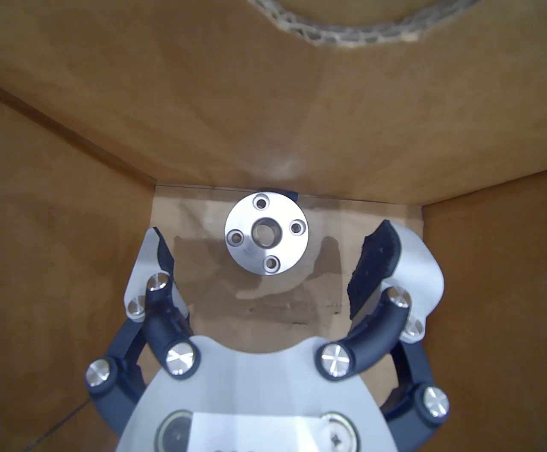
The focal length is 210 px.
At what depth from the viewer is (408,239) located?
8.3 centimetres

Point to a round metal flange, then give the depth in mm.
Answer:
(266,234), 159 mm

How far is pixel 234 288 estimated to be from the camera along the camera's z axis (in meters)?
0.158

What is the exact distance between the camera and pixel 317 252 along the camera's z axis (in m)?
0.159

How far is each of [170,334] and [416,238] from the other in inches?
4.05

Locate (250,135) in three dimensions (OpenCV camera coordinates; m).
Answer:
(-0.005, -0.035, 0.082)

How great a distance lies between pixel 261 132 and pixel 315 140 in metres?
0.021

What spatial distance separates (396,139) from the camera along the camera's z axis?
7.3 cm

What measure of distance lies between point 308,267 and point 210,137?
116 millimetres

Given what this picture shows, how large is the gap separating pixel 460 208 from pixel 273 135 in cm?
13.5

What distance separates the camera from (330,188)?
0.138 meters

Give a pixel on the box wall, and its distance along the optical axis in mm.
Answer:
(273, 107), 63 mm

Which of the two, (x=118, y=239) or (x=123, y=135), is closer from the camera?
(x=123, y=135)

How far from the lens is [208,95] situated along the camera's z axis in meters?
0.061

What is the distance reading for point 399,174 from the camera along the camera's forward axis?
0.104 meters

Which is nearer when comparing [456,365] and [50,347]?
[50,347]

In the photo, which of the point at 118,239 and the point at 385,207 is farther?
the point at 385,207

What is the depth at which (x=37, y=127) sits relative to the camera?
0.247 feet

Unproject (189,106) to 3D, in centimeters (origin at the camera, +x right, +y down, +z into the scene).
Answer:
(-2.4, -3.8, 6.7)
